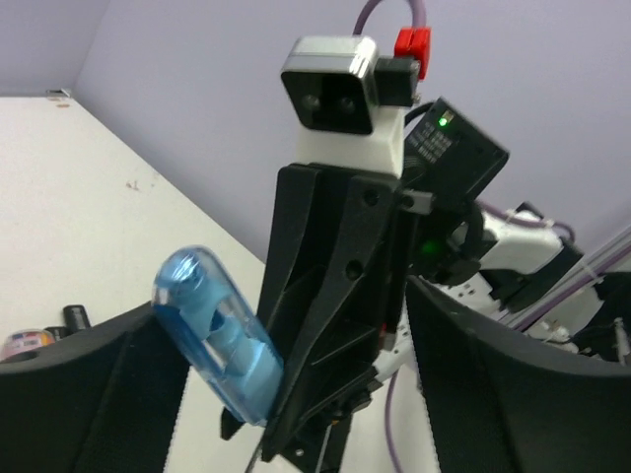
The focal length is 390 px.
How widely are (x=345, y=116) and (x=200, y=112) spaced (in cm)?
69.6

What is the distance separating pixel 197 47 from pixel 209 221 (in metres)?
0.345

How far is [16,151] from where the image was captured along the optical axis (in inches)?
23.69

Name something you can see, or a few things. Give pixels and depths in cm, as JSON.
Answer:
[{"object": "blue clip", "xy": [222, 345], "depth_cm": 11.1}]

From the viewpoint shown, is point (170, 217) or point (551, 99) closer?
point (551, 99)

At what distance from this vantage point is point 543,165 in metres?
0.660

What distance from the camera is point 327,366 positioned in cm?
17.9

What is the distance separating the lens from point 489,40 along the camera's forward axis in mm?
621

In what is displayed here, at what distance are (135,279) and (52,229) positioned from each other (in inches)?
5.22

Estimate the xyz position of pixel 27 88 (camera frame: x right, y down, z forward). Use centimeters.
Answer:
(-57.3, -29.5, 74.0)

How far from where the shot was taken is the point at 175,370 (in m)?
0.122

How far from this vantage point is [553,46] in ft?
1.972

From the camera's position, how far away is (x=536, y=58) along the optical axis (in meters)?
0.611

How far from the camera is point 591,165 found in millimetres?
642

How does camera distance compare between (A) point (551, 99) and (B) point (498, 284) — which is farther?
(A) point (551, 99)

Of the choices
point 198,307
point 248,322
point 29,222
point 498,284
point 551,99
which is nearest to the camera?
point 198,307

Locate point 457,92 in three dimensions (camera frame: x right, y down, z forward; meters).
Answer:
(0.233, -0.253, 0.654)

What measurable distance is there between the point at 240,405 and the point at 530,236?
0.380 meters
